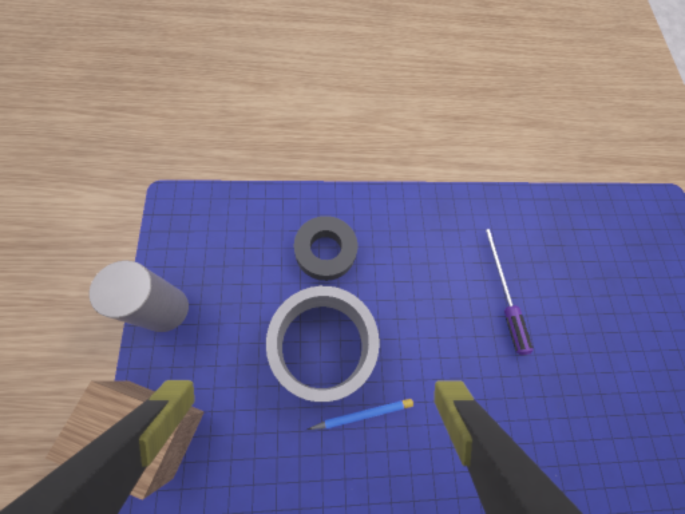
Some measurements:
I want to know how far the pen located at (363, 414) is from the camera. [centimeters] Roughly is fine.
That's 31cm.

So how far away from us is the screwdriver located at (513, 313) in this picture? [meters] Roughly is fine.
That's 0.34m.

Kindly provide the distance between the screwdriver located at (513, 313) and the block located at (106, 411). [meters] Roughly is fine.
My estimate is 0.36m.

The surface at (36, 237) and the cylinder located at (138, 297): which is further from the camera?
Farther: the surface at (36, 237)

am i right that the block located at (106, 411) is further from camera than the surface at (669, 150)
No

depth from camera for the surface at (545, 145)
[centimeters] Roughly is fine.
The depth is 43cm.

